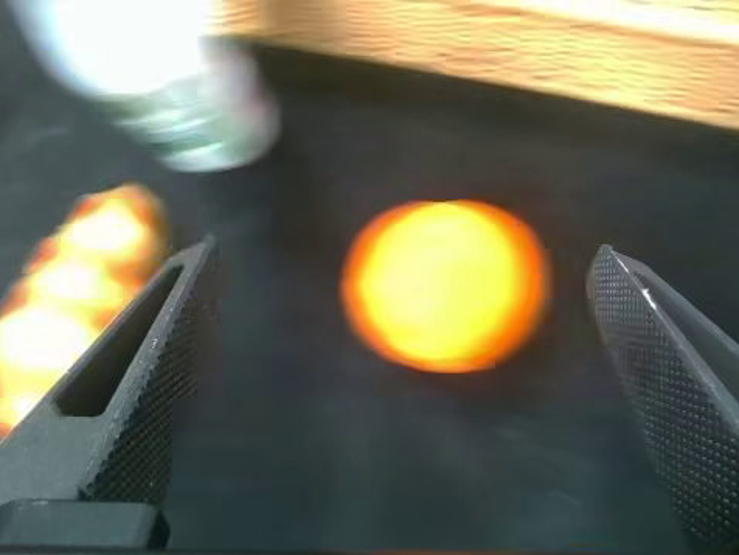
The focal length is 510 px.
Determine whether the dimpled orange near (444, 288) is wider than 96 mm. No
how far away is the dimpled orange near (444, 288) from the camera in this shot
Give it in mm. Around 186 mm
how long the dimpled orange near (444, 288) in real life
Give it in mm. Around 103 mm
